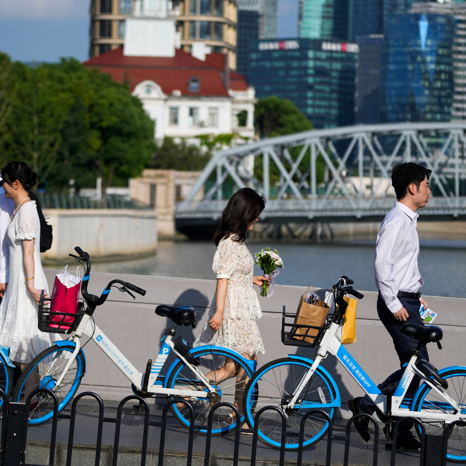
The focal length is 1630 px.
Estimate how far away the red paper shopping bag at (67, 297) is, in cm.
1016.4
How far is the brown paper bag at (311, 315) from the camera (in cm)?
1003.1
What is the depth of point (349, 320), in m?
10.133
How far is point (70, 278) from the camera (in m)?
10.195
